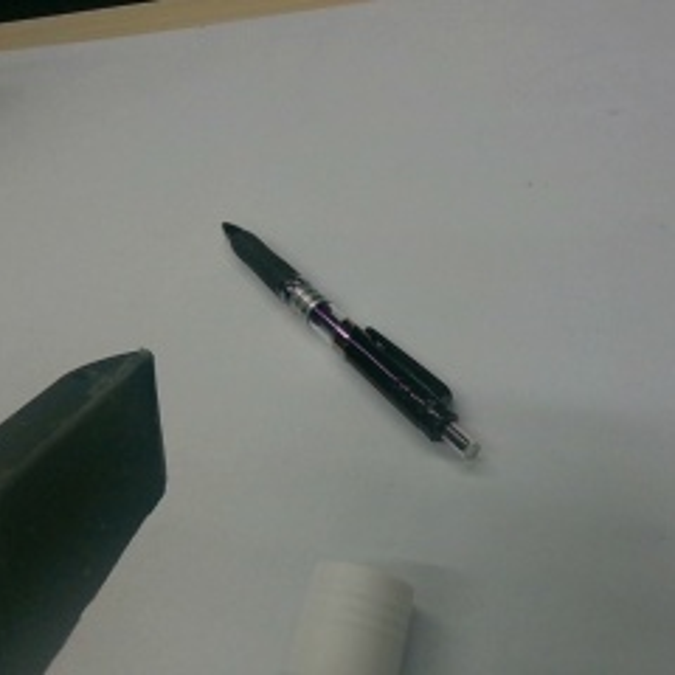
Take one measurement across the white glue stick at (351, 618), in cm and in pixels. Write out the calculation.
True size ≈ 2.6 cm
Endpoints: (299, 618), (412, 618)
Apparent size = 412 - 299 = 113 px
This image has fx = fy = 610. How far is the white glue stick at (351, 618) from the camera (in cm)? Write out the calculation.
Depth = focal length · true size / apparent size = 610 · 2.6 / 113 = 14.0 cm
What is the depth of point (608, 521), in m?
0.15
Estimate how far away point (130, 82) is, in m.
0.38
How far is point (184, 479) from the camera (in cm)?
19.4
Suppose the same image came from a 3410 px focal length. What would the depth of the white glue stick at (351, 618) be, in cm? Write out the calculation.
Depth = focal length · true size / apparent size = 3410 · 2.6 / 113 = 78.5 cm
